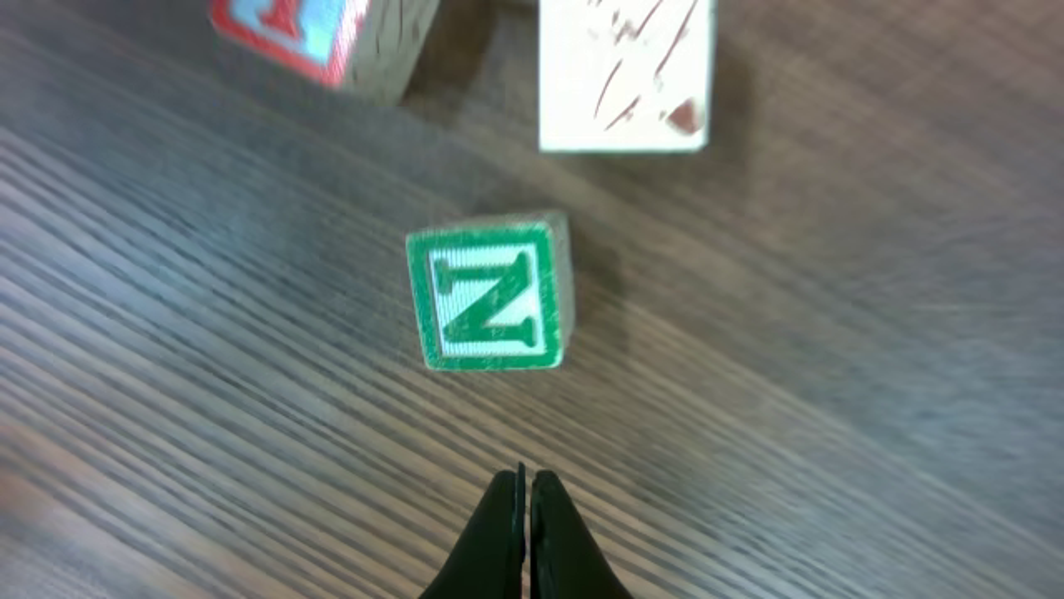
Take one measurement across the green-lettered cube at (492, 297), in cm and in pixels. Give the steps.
Real size ≈ 3.0 cm
Edge pixels: (485, 220), (500, 367)
Size in pixels = √((500 - 485)² + (367 - 220)²) = 148 px
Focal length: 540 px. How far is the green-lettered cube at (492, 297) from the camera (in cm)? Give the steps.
Depth = focal length · real size / size in pixels = 540 · 3.0 / 148 = 10.9 cm
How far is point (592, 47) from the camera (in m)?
0.093
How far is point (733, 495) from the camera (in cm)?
14.3
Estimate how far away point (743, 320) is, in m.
0.131
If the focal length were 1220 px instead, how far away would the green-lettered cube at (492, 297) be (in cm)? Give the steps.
Depth = focal length · real size / size in pixels = 1220 · 3.0 / 148 = 24.7 cm
